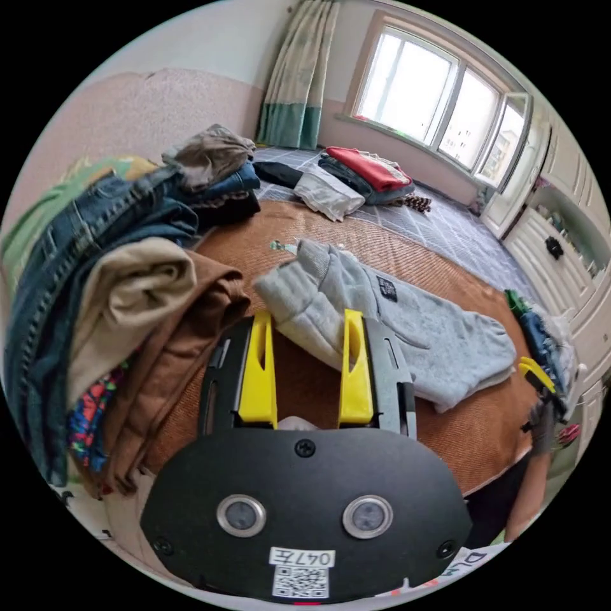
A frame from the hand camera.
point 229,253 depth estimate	0.369 metres.
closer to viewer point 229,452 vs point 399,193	Point 229,452.
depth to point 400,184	0.655 metres.
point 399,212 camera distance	0.782 metres.
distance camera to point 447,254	0.652 metres.
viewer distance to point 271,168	0.711 metres.
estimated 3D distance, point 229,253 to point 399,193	0.884 metres.
